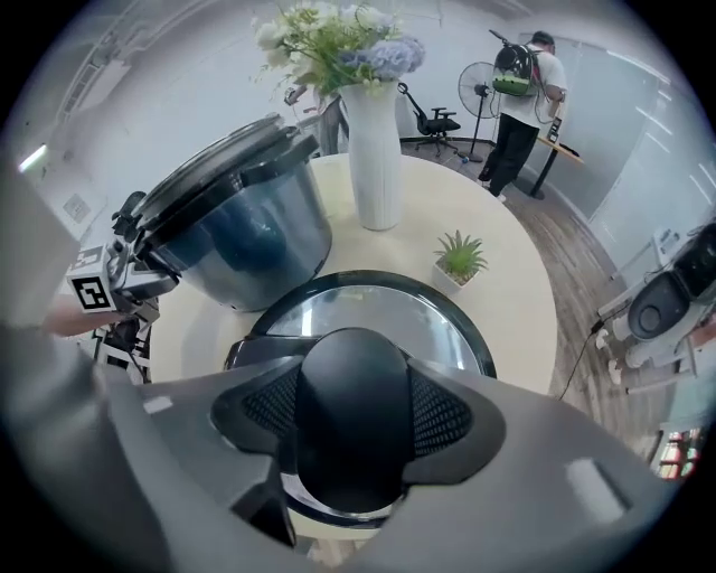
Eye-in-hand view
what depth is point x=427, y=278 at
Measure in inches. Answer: 10.5 in
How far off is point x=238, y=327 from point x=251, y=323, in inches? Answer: 1.2 in
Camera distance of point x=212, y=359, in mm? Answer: 236 mm
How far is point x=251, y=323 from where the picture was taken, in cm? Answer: 26.3 cm
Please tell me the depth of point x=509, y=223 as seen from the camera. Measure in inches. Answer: 12.2 in
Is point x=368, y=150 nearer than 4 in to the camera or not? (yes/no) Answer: no
